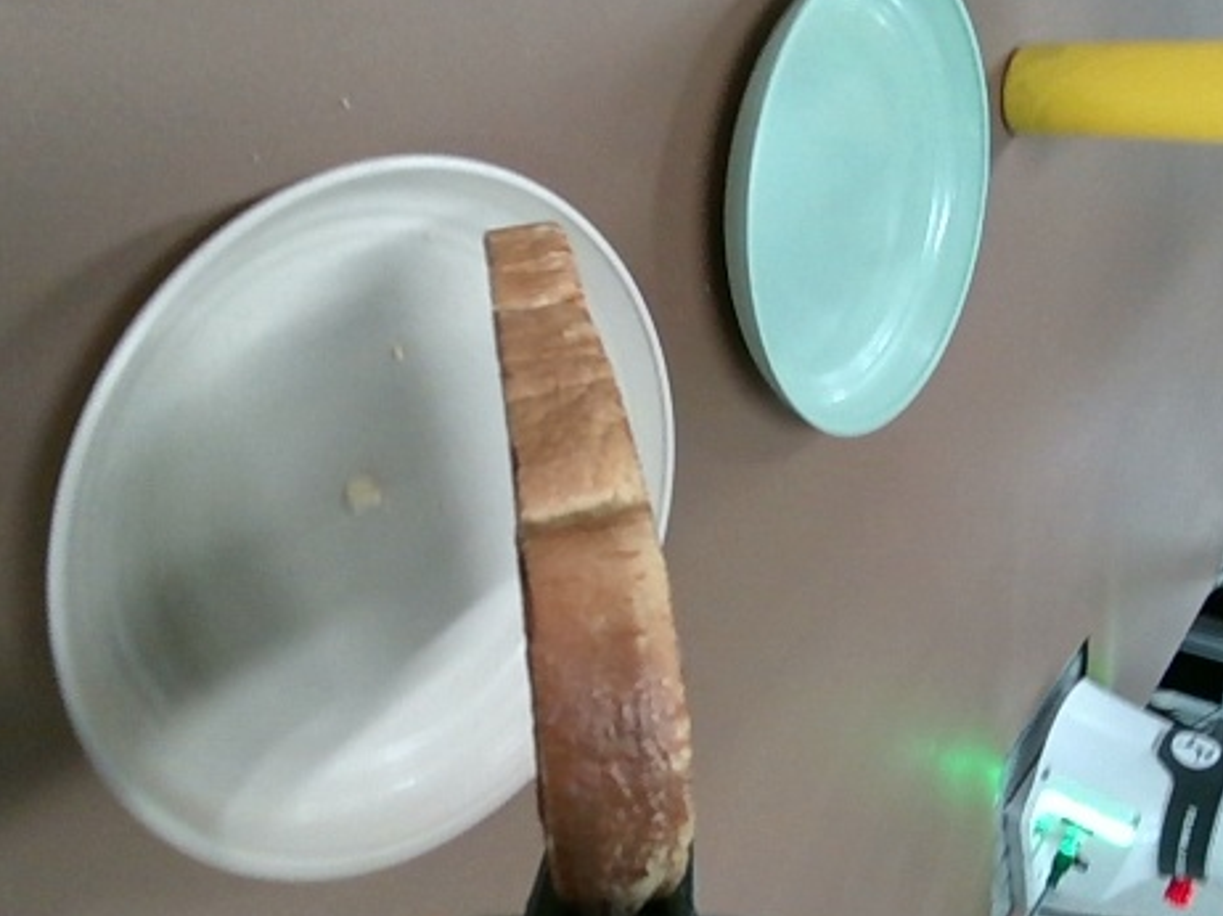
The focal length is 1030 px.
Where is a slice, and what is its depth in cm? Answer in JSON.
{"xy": [612, 737], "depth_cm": 11.4}
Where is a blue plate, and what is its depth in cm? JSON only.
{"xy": [861, 141], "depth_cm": 45.6}
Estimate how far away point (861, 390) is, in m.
0.479
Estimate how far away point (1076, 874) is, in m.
0.891
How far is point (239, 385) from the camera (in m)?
0.254
